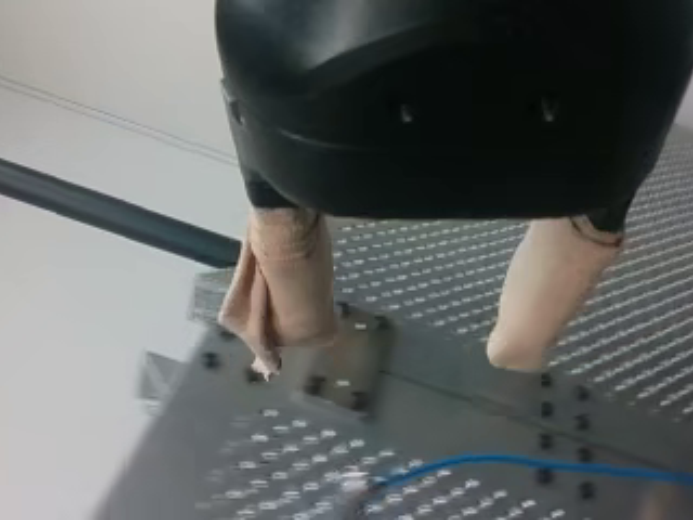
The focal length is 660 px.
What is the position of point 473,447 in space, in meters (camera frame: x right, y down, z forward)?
(0.087, 0.129, 0.445)

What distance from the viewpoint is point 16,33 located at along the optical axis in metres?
1.71

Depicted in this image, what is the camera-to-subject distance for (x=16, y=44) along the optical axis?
5.683 ft

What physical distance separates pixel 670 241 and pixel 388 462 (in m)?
0.49

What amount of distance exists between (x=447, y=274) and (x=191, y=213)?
1139mm

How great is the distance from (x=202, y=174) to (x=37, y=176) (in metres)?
1.17

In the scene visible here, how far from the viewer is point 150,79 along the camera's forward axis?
1717 millimetres

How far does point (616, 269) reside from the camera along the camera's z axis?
665 mm

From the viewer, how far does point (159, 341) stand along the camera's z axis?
136.4 centimetres

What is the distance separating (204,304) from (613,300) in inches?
15.04

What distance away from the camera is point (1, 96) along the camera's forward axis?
1765mm

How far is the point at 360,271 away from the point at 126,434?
808mm

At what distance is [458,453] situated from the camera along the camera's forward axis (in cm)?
43.7

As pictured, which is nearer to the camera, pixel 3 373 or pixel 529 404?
pixel 529 404

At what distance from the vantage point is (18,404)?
1184 mm

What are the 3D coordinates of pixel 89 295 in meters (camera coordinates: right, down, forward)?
(-0.535, 0.075, 1.412)

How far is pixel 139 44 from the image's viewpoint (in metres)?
1.66

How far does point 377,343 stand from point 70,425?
881 mm

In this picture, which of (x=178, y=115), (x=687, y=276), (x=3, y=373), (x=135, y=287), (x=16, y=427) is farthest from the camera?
(x=178, y=115)

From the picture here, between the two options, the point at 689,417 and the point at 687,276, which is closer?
the point at 689,417

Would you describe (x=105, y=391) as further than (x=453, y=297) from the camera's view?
Yes

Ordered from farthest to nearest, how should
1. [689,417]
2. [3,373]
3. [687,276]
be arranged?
[3,373] → [687,276] → [689,417]

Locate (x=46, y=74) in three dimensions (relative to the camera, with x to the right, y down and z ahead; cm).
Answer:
(-77.1, -47.7, 176.8)
